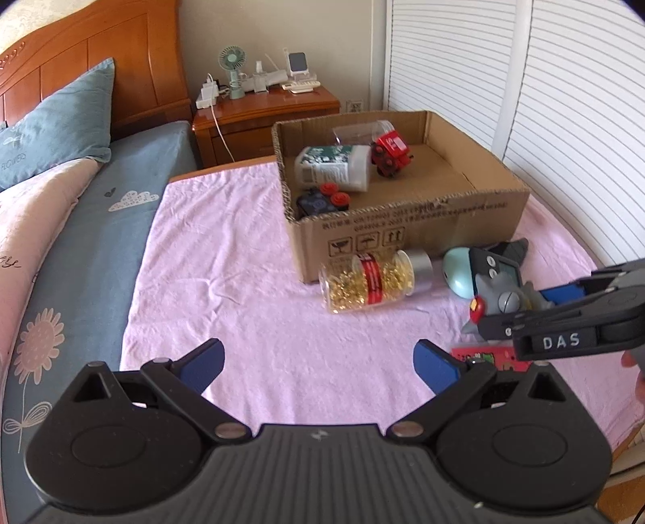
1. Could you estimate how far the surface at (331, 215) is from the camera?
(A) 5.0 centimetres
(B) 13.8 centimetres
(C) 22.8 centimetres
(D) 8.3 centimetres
(C)
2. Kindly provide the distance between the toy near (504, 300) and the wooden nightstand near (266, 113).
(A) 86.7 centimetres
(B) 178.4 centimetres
(A)
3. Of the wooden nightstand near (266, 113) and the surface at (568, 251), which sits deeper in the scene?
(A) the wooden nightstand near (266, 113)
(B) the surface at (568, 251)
(A)
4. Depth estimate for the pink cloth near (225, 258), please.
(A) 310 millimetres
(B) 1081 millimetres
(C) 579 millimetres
(A)
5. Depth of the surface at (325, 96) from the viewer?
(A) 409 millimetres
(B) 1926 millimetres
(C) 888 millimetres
(C)
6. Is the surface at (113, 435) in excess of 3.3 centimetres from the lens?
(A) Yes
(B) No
(A)
